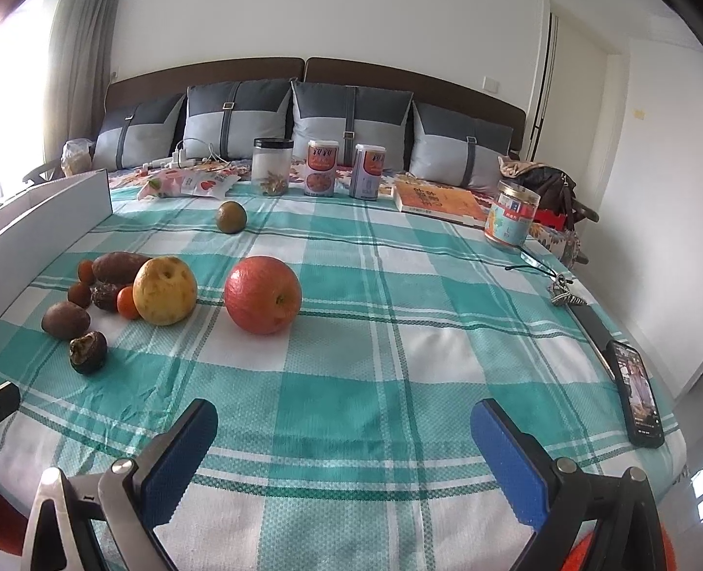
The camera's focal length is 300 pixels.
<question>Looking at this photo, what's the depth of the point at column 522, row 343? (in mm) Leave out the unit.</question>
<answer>299</answer>
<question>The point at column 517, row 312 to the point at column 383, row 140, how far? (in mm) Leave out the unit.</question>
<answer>1219</answer>
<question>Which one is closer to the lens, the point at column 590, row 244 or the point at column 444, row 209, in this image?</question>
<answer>point at column 444, row 209</answer>
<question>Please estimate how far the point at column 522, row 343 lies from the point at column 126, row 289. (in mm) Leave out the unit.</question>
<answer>431</answer>
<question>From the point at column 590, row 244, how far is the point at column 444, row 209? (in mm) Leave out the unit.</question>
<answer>1677</answer>
